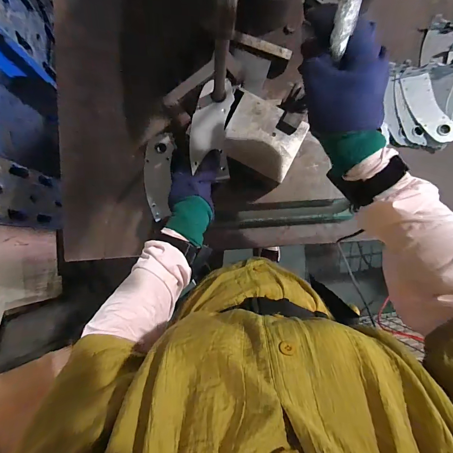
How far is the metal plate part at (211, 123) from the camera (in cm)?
48.3
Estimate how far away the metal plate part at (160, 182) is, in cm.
59.8
